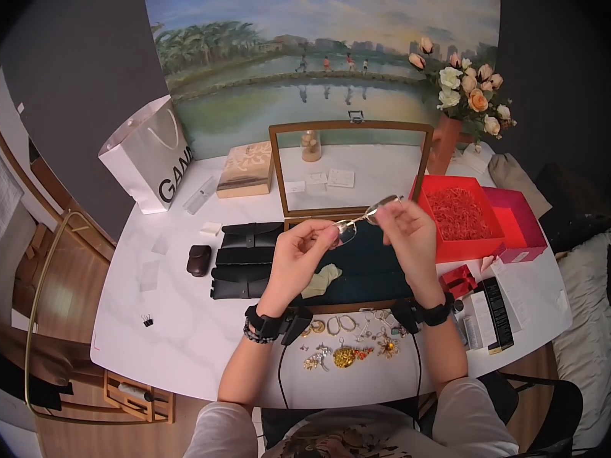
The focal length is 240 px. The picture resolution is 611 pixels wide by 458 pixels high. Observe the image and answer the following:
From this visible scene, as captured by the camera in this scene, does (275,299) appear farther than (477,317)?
No

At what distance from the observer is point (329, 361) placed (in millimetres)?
422

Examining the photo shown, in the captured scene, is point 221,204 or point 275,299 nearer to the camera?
point 275,299

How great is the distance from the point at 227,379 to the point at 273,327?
13.6cm

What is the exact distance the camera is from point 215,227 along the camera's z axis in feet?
2.142

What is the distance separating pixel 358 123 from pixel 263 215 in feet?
1.199

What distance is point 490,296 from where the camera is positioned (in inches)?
16.38

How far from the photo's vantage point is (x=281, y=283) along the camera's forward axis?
1.020 ft

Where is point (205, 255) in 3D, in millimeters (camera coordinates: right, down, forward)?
(-258, 67, 565)

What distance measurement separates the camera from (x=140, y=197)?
68.7cm

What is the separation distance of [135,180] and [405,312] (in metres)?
0.828

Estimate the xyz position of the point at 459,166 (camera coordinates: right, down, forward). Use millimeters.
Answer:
(608, -253, 763)

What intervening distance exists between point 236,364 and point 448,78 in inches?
30.46

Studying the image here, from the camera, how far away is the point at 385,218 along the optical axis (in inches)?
11.24

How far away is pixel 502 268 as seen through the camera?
0.446m

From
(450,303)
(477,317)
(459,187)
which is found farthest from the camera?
(459,187)

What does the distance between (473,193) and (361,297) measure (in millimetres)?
487

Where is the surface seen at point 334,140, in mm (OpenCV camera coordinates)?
(110, -334, 835)

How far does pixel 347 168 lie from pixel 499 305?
24.29 inches

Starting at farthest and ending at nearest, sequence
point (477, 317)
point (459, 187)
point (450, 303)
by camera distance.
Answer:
point (459, 187) > point (477, 317) > point (450, 303)

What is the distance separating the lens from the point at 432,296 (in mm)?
283

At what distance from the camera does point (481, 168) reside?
2.365 feet

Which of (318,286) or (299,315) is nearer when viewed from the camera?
(299,315)
